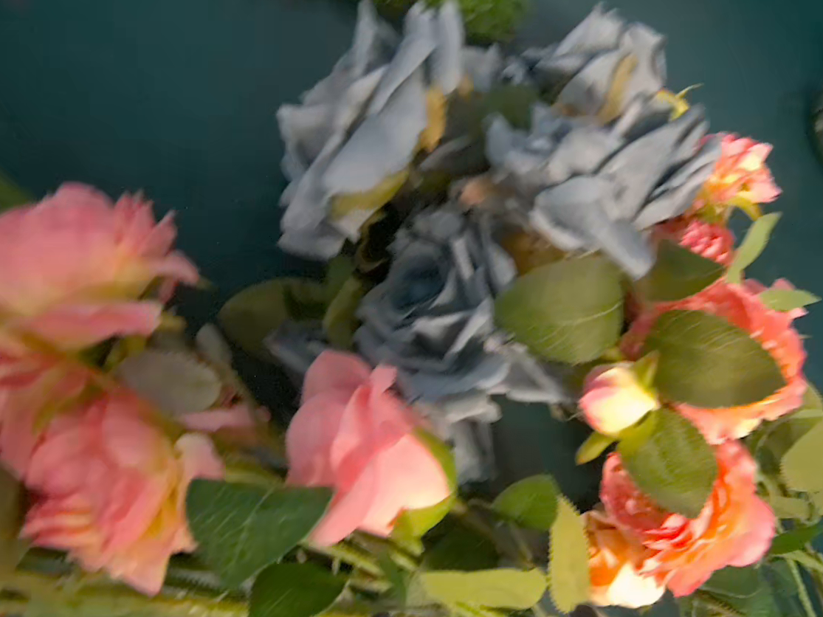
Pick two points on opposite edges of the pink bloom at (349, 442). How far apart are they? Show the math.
Real span ≈ 6.1 cm
Edge pixels: (315, 361), (389, 533)
Apparent span = √((389 − 315)² + (533 − 361)²) = 187 px
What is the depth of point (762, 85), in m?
0.400
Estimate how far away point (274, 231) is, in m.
0.218
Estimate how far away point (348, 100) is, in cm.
16.3
